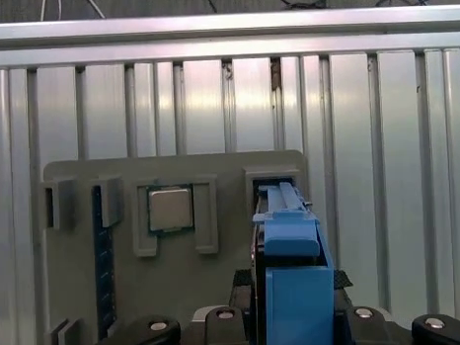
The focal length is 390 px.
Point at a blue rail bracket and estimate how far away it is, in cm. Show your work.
Position in the image: (296, 275)
Endpoints: (256, 271), (332, 266)
Span in pixels = sqrt((332 - 256)^2 + (271 - 266)^2) = 76 px
Real span ≈ 2.4 cm
Distance = focal length * real span / span in pixels = 390 * 2.4 / 76 = 12.3 cm
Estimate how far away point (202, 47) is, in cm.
32.1
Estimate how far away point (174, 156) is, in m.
0.31
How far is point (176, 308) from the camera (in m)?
0.31
